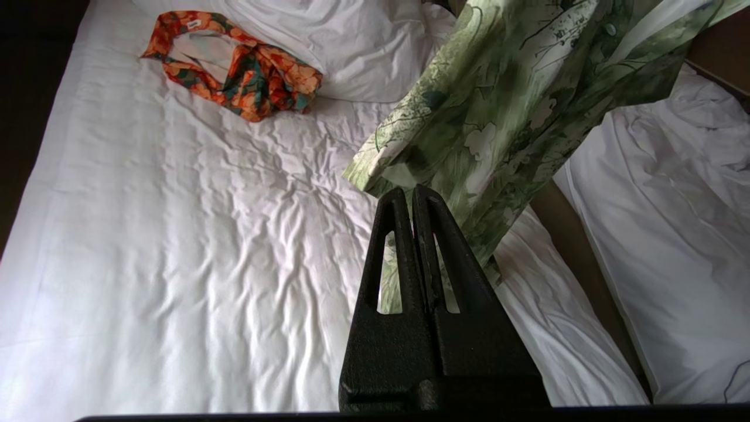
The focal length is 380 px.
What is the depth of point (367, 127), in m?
1.101
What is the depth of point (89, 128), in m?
0.791
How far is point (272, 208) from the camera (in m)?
0.815
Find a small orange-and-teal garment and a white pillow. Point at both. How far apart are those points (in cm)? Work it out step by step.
Small orange-and-teal garment: pixel (269, 84), depth ≈ 95.6 cm
White pillow: pixel (363, 40), depth ≈ 105.3 cm
Offset in the image plane ≈ 28.3 cm
Depth offset = 105.3 - 95.6 = 9.7 cm
Total distance = √(offset in the image plane² + depth offset²) = √(28.3² + 9.7²) = 29.9 cm
